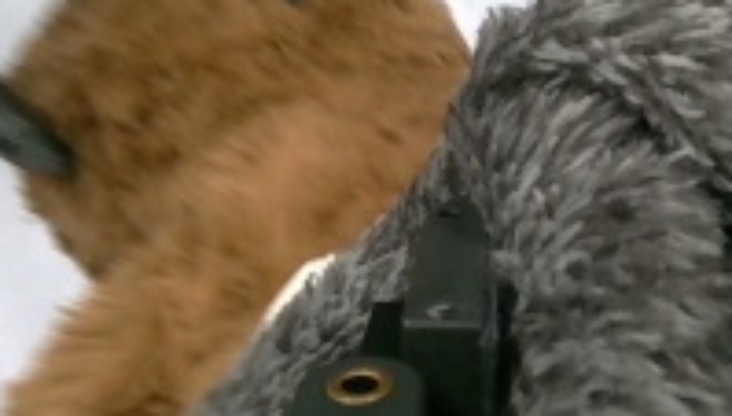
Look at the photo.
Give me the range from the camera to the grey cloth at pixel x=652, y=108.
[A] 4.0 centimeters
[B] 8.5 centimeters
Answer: B
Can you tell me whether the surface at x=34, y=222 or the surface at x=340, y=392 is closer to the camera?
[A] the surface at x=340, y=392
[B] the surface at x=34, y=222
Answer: A
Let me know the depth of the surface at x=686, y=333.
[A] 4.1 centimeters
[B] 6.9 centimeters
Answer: B
